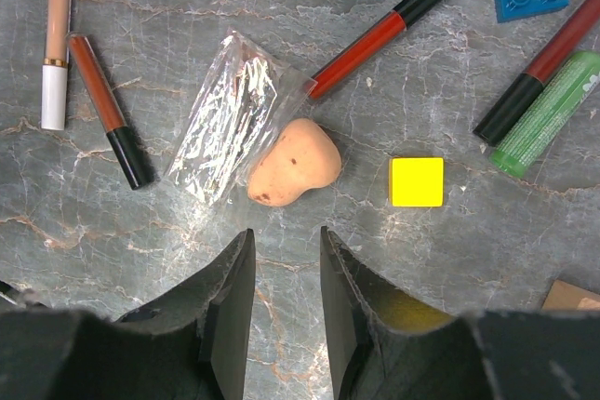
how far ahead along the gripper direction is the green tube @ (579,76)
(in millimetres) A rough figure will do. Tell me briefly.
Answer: I'd say 87 millimeters.
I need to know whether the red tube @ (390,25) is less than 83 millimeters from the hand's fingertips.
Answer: no
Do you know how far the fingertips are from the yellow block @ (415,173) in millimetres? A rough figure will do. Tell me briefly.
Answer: About 89 millimeters.
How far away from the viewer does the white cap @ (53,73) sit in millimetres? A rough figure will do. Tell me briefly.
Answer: Around 247 millimeters.
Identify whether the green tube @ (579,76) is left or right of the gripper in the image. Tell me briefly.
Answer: Hmm, right.
